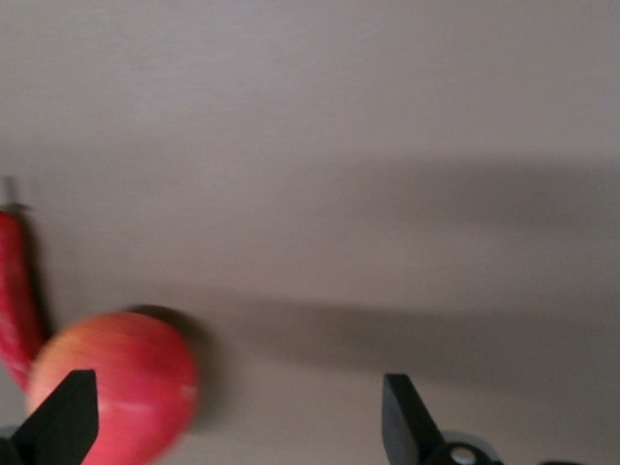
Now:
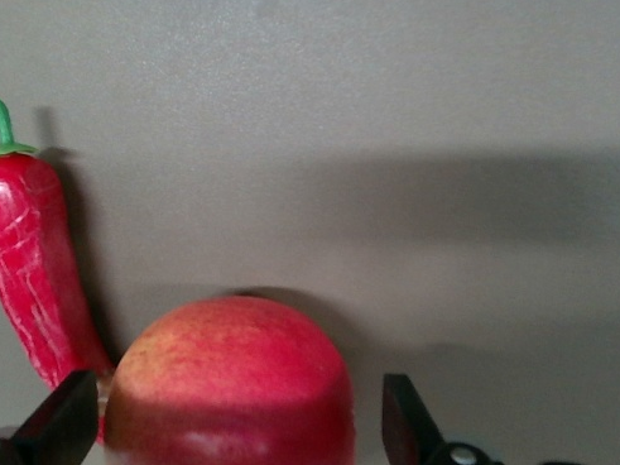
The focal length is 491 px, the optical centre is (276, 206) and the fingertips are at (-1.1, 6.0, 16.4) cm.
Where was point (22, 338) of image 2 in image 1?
out of view
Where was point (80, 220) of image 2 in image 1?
[32, 252]
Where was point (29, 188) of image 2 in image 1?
out of view
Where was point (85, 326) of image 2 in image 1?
[32, 325]
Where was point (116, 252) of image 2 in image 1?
[58, 272]
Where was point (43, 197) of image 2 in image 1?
[5, 240]
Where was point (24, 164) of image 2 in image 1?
out of view
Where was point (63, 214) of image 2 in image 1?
[19, 249]
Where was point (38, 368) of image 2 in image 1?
out of view
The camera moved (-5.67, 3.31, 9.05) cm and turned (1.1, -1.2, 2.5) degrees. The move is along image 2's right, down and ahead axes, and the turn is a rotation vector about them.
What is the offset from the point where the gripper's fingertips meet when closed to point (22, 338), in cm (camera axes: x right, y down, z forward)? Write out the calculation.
Match in image 1: out of view, so can't triangulate
Depth ≈ 18.2 cm
Right of the camera = (x - centre x) × depth / focal length = (22 - 276) × 18.2 / 491 = -9.4 cm
Down from the camera = (y - centre y) × depth / focal length = (338 - 206) × 18.2 / 491 = 4.9 cm
Offset = (right, down, depth) - fingertips = (-9.4, 4.9, 18.2) - (-1.1, 6.0, 16.4) = (-8.3, -1.1, 1.8) cm
Would closing now pinch that exact spot? no
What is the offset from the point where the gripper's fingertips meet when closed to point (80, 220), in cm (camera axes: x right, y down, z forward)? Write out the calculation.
Match in image 1: (32, 252)
Lens distortion: small
Corrected for the turn = (32, 252) rotated by (-1.1, 1.2, -2.5) degrees = (47, 271)
Shift in y = 271 - 220 = 51 px
Pixels from centre = 271 - 206 = 65 px
Depth = (focal length × move down - pixels from centre × move ahead) / shift = (491 × 3.31 - 65 × 9.05) / 51 = (1625.21 - 588.25) / 51 = 1036.96 / 51 = 20.3 cm
Right of the camera = (x - centre x) × depth / focal length = (80 - 276) × 20.3 / 491 = -8.1 cm
Down from the camera = (y - centre y) × depth / focal length = (220 - 206) × 20.3 / 491 = 0.6 cm
Offset = (right, down, depth) - fingertips = (-8.1, 0.6, 20.3) - (-1.1, 6.0, 16.4) = (-7.0, -5.4, 3.9) cm
Would closing now pinch that exact spot? no
